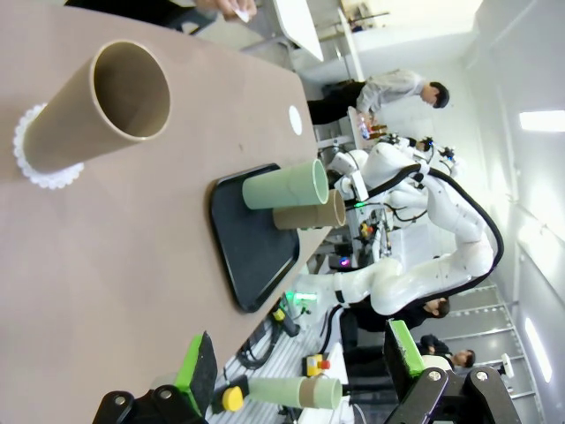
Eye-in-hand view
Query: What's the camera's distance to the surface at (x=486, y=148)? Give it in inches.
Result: Estimated at 161.1 in.
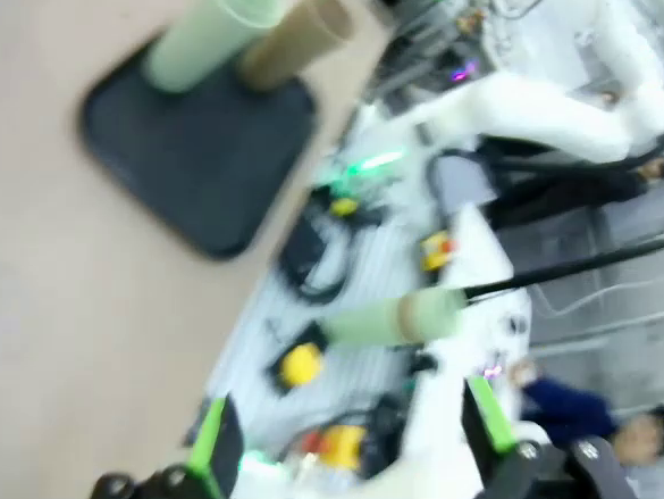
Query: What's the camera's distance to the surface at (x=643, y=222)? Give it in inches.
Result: Estimated at 113.3 in.
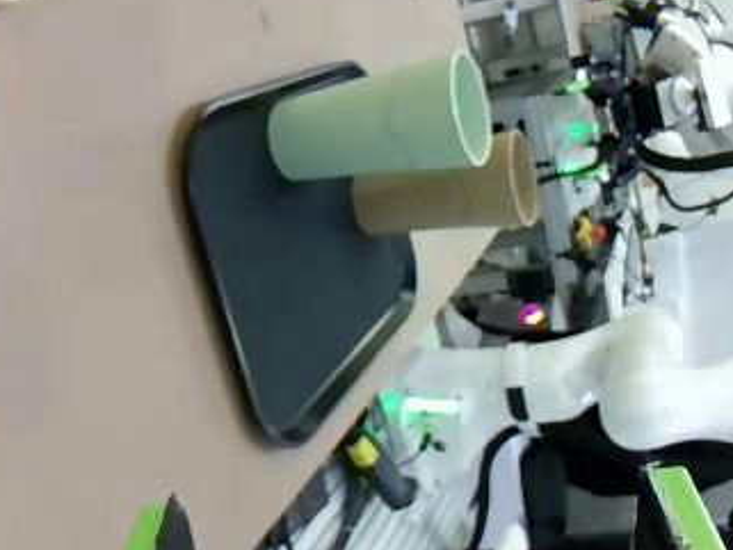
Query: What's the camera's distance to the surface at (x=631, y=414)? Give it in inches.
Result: Estimated at 39.7 in.
